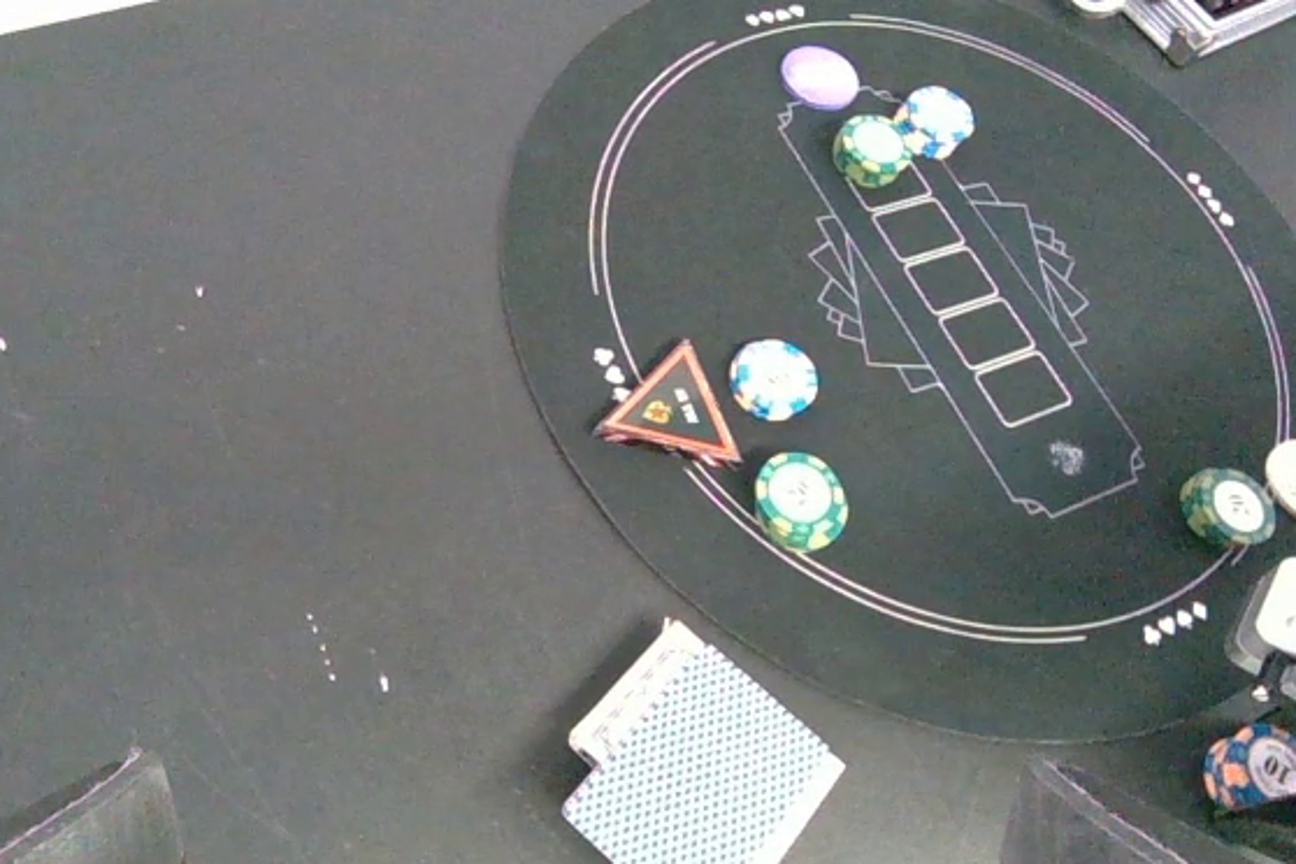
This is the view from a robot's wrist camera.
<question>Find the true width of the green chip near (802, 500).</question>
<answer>About 42 mm.</answer>
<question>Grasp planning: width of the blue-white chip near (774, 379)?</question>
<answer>About 42 mm.</answer>
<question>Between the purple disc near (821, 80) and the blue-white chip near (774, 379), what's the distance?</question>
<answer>About 219 mm.</answer>
